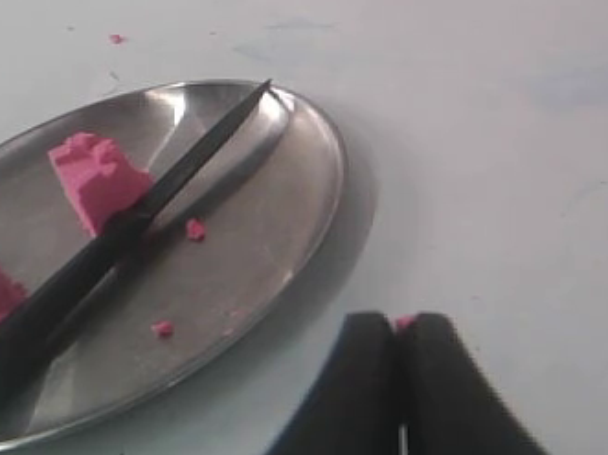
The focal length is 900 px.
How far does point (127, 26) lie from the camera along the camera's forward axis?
2.299 feet

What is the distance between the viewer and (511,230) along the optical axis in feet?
1.281

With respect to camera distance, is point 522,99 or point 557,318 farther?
point 522,99

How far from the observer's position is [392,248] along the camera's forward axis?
404mm

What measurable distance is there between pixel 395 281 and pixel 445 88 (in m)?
0.155

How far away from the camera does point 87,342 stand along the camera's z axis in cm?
40.8

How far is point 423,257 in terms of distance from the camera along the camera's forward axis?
0.393 meters

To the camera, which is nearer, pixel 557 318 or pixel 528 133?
pixel 557 318

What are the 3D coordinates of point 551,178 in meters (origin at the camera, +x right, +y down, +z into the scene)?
(0.114, -0.022, 0.410)

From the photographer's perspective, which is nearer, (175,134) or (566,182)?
(566,182)

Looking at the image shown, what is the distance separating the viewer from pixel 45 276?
45.8 centimetres

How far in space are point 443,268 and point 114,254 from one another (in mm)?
161

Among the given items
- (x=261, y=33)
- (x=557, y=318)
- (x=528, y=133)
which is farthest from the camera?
(x=261, y=33)

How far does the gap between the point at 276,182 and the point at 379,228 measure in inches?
2.80

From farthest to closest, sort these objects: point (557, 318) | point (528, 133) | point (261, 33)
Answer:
1. point (261, 33)
2. point (528, 133)
3. point (557, 318)

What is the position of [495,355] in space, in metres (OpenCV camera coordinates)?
(0.071, 0.048, 0.340)

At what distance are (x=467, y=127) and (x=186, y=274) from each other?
160mm

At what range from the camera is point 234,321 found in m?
0.389

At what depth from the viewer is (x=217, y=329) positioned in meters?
0.390

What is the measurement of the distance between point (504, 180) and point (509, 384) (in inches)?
4.78

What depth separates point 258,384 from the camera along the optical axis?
1.196ft

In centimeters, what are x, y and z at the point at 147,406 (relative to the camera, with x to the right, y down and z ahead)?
(-6.0, 6.9, 37.2)

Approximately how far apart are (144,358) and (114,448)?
4.1cm
